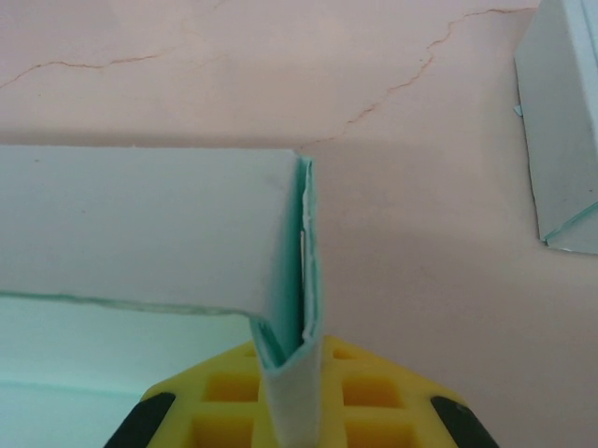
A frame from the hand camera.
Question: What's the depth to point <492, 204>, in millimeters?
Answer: 154

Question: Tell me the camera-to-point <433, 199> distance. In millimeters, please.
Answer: 157

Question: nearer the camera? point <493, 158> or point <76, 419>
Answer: point <76, 419>

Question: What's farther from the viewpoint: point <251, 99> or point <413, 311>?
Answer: point <251, 99>

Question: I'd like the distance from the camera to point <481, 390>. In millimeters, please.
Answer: 127

